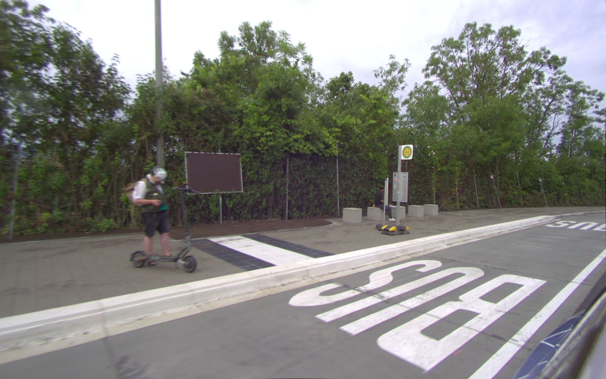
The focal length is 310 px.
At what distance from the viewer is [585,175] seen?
96.2 feet

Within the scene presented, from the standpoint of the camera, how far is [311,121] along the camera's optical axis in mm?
14381

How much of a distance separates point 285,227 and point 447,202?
503 inches

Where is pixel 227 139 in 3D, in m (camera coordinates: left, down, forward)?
(2.39, -1.50, 10.49)

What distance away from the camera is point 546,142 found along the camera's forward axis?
3129cm

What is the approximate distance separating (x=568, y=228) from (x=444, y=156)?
6988mm

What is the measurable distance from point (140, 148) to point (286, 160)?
4.97m

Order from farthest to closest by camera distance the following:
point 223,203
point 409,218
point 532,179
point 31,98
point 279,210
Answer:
point 532,179 > point 409,218 > point 279,210 > point 223,203 > point 31,98

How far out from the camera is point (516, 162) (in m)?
29.6

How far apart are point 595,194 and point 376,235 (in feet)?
92.0

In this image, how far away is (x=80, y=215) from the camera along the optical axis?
8.70 metres

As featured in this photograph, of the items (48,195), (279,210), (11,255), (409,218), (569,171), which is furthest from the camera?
(569,171)

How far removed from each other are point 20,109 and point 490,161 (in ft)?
78.3

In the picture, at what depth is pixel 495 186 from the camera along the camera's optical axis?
21.8 m

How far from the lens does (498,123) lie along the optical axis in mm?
22725

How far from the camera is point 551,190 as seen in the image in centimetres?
2405

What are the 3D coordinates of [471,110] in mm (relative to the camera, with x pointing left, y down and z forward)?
(-11360, -4794, 20653)

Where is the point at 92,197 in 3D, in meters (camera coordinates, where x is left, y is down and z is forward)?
(5.34, 0.28, 8.13)

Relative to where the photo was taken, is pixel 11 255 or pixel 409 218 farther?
pixel 409 218

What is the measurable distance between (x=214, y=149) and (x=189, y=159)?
1.21 meters

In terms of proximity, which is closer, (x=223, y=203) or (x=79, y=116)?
(x=79, y=116)

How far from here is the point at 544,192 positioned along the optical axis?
935 inches

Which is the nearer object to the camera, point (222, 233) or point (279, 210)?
point (222, 233)
